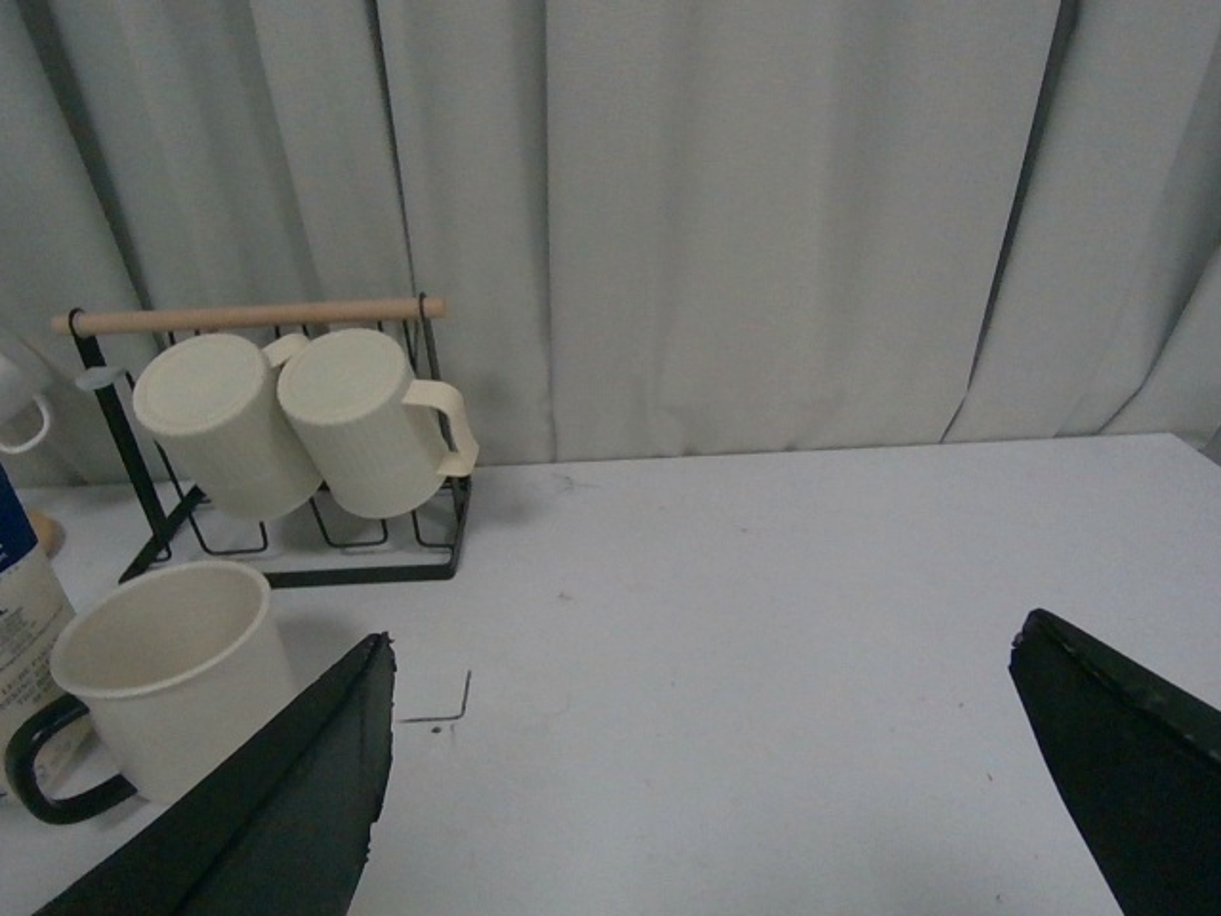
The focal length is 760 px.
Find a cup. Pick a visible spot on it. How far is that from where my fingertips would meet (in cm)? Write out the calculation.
Where the fingertips would meet: at (671, 637), depth ≈ 10.0 cm
Cup: at (353, 399), depth ≈ 42.1 cm
Ahead = object depth − fingertip depth = 42.1 − 10.0 = 32.1 cm
Right of the fingertips ≈ -15.1 cm
Down from the fingertips ≈ -6.0 cm
Total distance = √(ahead² + right² + down²) = √(32.1² + (-15.1)² + (-6.0)²) = 36.0 cm
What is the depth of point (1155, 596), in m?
0.496
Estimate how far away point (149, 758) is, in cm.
34.3
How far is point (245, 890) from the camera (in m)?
0.066
